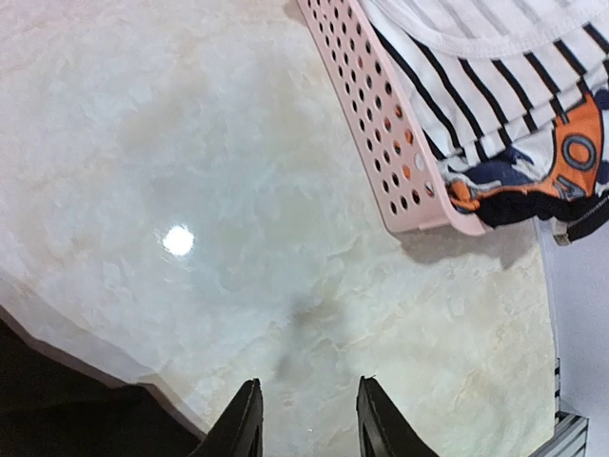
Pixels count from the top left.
What's the camera's distance to the black trousers at column 57, row 408? Answer in a sentence.
The camera depth at the black trousers at column 57, row 408 is 142 mm.
Of the two, the spot at pixel column 488, row 177 and the spot at pixel column 169, row 384, which one is farther back? Answer in a sentence.
Checking the spot at pixel column 488, row 177 against the spot at pixel column 169, row 384, the farther from the camera turns out to be the spot at pixel column 169, row 384.
Is the pink perforated basket at column 380, row 123 in front of the spot at pixel column 367, row 203, as seen from the camera? Write 1 for yes and 0 for no.
1
Between the spot at pixel column 417, row 425 and the spot at pixel column 65, row 437, what's closest to the camera? Answer in a sentence.
Of the spot at pixel column 417, row 425 and the spot at pixel column 65, row 437, the shallower in depth is the spot at pixel column 65, row 437.
Estimate how far the pink perforated basket at column 380, row 123 lies from the black trousers at column 57, row 408 in the physical scene. Answer in a sentence.
A straight line from the black trousers at column 57, row 408 to the pink perforated basket at column 380, row 123 would be 273 mm long.
Work out how far the spot at pixel column 207, row 147 is from the camera's viewpoint. Answer in a sentence.
The spot at pixel column 207, row 147 is at a depth of 209 mm.
How far into the scene is the spot at pixel column 238, row 282, counting from the camera? Answer in a sentence.
The spot at pixel column 238, row 282 appears at a camera distance of 198 mm.
distance the spot at pixel column 207, row 147 and the spot at pixel column 488, row 177
Answer in a sentence.
The actual distance between the spot at pixel column 207, row 147 and the spot at pixel column 488, row 177 is close to 174 mm.
